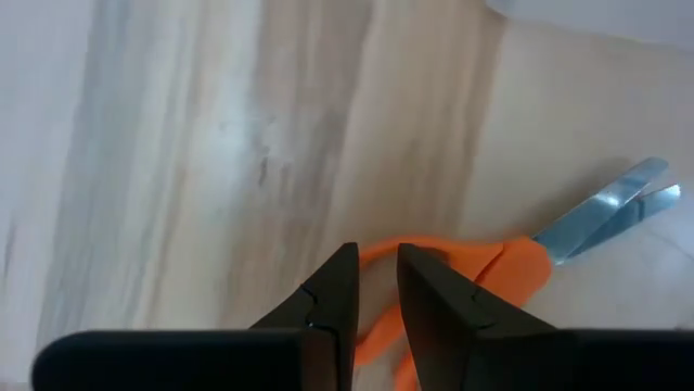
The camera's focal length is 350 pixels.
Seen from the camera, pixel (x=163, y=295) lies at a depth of 0.118 m.
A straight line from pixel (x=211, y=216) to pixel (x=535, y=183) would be 0.108 m long.
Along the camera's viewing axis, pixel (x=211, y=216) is 0.116 m out.
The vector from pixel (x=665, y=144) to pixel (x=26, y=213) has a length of 0.214 m.
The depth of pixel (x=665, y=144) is 0.117 m.
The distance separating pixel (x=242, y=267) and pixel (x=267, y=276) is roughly 0.009 m.
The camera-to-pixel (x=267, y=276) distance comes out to 0.118 m.
